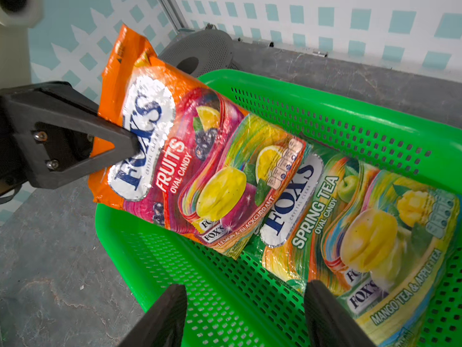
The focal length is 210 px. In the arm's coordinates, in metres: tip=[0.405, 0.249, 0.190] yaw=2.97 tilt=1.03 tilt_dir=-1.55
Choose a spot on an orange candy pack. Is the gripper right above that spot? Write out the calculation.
Orange candy pack: pixel (208, 174)
Going straight down, the gripper lands at: (292, 310)
Offset right in the picture ≈ -0.041 m
Offset up in the picture ≈ 0.086 m
Picture right, in the arm's axes = (cos(yaw), sin(yaw)) = (cos(2.97), sin(2.97)) = (-0.985, 0.171)
Picture up, in the arm's axes = (-sin(yaw), cos(yaw)) = (-0.171, -0.985)
Move = offset right · picture right + offset up · picture up = -0.041 · (-0.985, 0.171) + 0.086 · (-0.171, -0.985) = (0.026, -0.092) m
New position = tip + move = (0.405, 0.249) + (0.026, -0.092) = (0.431, 0.157) m
Length of the move = √(0.026² + (-0.092)²) = 0.096 m
Lined up (within 0.02 m)? 0.096 ≥ 0.02, so no
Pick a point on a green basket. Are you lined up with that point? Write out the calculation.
Green basket: pixel (246, 333)
Going straight down, the gripper lands at: (292, 310)
Offset right in the picture ≈ -0.045 m
Offset up in the picture ≈ -0.020 m
Picture right, in the arm's axes = (cos(yaw), sin(yaw)) = (cos(2.97), sin(2.97)) = (-0.985, 0.171)
Picture up, in the arm's axes = (-sin(yaw), cos(yaw)) = (-0.171, -0.985)
Move = offset right · picture right + offset up · picture up = -0.045 · (-0.985, 0.171) + (-0.020) · (-0.171, -0.985) = (0.048, 0.012) m
New position = tip + move = (0.405, 0.249) + (0.048, 0.012) = (0.453, 0.261) m
Length of the move = √(0.048² + 0.012²) = 0.049 m
Lined up (within 0.02 m)? 0.049 ≥ 0.02, so no
